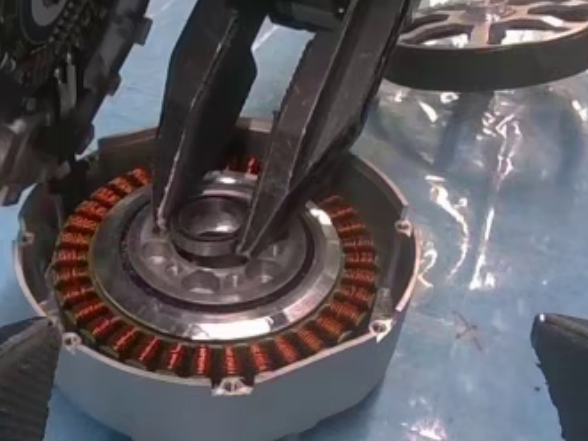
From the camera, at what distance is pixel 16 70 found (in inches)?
5.60

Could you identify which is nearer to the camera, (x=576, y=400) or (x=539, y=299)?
(x=576, y=400)

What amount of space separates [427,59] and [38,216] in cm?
15.7

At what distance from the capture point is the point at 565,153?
263 millimetres

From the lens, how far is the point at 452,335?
7.48 inches

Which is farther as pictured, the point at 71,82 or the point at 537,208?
the point at 537,208

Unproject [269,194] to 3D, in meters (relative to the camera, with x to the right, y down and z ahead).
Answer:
(-0.006, -0.005, 0.156)

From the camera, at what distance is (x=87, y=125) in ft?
0.57

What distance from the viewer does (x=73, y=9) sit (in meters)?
0.15

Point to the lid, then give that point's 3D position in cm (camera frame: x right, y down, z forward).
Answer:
(36, 2), at (-5.2, -4.4, 14.0)

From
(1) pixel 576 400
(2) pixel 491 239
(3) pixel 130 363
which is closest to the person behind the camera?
(1) pixel 576 400

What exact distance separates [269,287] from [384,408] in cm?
4.4

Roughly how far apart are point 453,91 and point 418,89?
14 mm

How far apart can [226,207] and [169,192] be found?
1.5cm

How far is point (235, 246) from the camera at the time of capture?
15.8 cm

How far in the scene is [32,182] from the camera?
0.524ft

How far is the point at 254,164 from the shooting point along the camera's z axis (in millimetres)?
195

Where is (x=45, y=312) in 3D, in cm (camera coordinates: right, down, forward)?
(-5.3, 2.0, 14.5)
